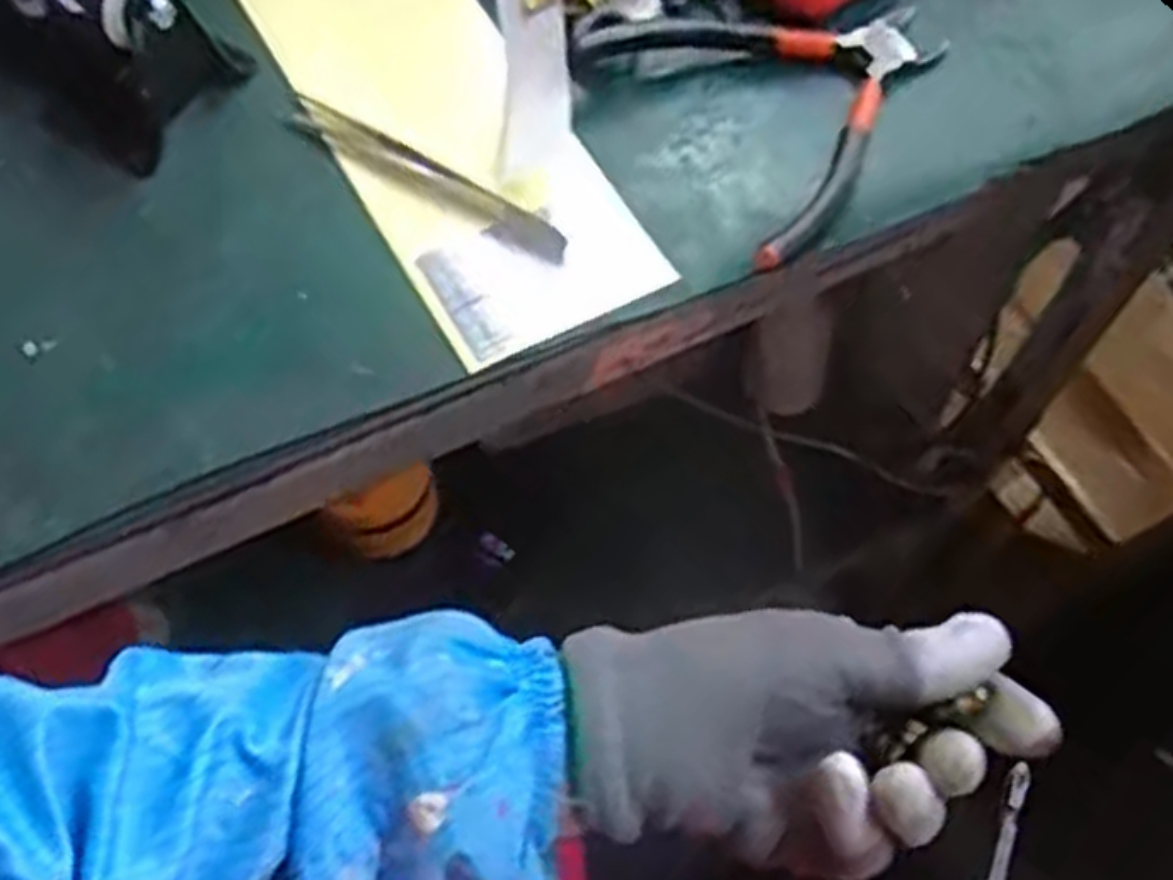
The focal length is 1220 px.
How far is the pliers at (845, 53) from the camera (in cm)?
47.4
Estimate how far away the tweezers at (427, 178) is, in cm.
45.7
